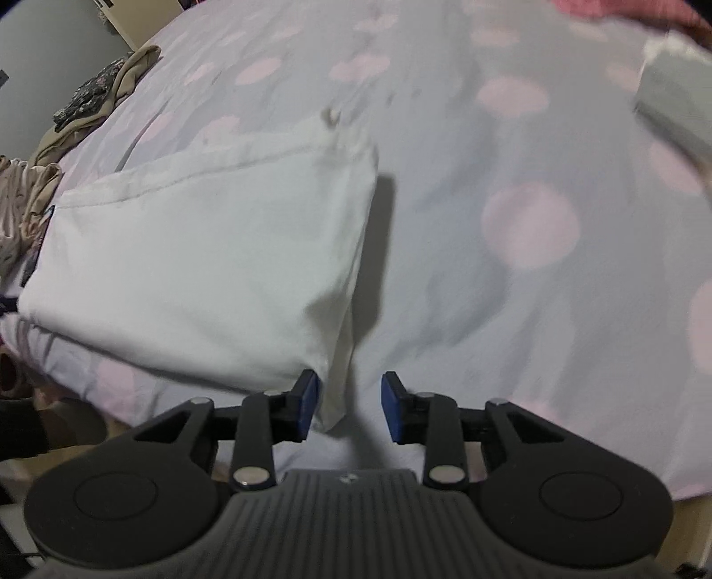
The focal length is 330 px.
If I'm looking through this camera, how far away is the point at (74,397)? 0.285 metres
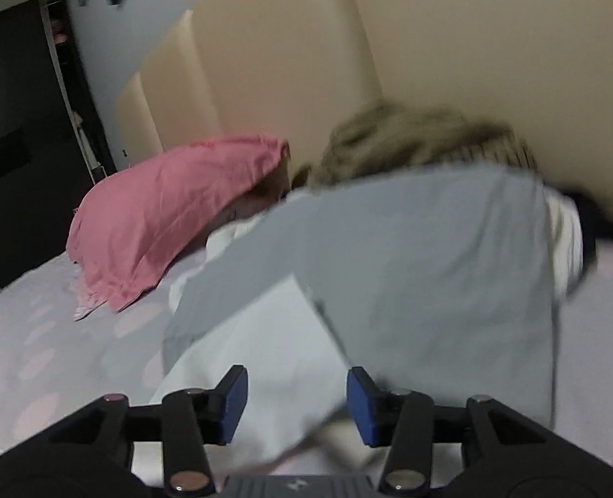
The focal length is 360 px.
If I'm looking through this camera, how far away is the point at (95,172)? 2.103 metres
